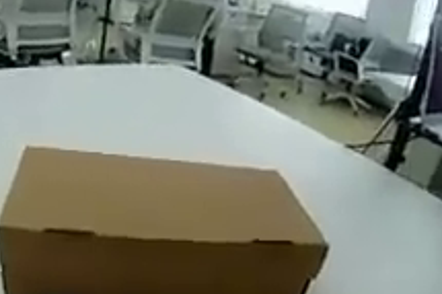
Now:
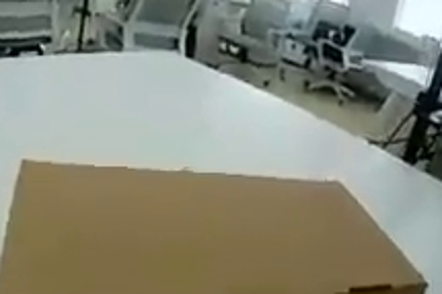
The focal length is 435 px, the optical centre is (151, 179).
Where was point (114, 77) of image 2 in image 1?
[115, 85]
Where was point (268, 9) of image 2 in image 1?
[285, 21]
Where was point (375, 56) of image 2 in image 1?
[390, 69]
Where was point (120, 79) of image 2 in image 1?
[120, 87]
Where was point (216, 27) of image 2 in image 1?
[234, 39]
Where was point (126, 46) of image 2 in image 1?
[143, 56]
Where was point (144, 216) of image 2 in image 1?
[110, 185]
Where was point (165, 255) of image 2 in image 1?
[119, 209]
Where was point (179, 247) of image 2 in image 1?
[130, 205]
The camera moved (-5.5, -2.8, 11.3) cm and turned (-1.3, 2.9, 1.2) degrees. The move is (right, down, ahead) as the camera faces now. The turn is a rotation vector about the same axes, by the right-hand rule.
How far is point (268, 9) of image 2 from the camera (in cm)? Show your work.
Same point in image 1: (285, 21)
Lens distortion: too large to triangulate
Estimated depth: about 401.8 cm
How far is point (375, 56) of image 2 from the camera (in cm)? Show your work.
Same point in image 1: (390, 69)
Lens distortion: too large to triangulate
Estimated depth: about 388.0 cm
